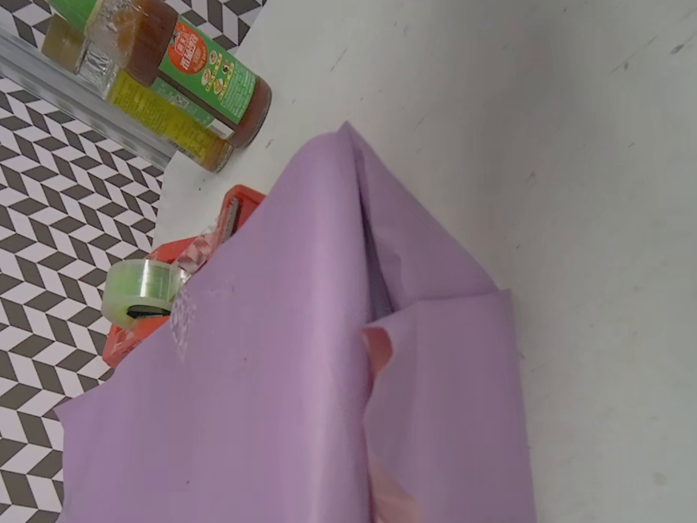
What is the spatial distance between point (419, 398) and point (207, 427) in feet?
0.192

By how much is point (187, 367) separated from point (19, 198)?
0.524 m

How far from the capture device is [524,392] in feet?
0.508

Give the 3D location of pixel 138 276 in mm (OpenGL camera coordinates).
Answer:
(-106, -8, -238)

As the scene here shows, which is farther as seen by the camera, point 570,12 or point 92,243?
point 92,243

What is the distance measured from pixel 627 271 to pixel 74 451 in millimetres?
230

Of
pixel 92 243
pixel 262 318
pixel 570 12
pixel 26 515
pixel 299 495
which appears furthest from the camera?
pixel 92 243

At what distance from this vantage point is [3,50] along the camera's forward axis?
0.619m

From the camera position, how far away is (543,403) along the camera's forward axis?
14.7cm

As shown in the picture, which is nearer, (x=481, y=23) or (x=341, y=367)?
(x=341, y=367)

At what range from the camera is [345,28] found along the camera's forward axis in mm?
359

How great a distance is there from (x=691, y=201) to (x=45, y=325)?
0.533m

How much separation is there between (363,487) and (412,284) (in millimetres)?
52

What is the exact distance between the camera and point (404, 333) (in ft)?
0.369

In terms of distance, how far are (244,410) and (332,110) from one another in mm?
246

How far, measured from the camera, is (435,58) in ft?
0.837

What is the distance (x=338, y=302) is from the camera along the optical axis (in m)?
0.110

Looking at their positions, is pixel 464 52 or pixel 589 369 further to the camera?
pixel 464 52

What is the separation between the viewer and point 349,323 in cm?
10.8

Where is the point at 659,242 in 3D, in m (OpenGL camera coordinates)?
(0.079, 0.003, -0.145)

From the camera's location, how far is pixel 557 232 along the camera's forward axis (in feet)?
0.552

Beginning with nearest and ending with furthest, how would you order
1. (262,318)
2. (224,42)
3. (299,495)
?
(299,495), (262,318), (224,42)

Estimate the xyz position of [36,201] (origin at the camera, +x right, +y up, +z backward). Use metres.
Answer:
(-0.373, 0.066, -0.562)
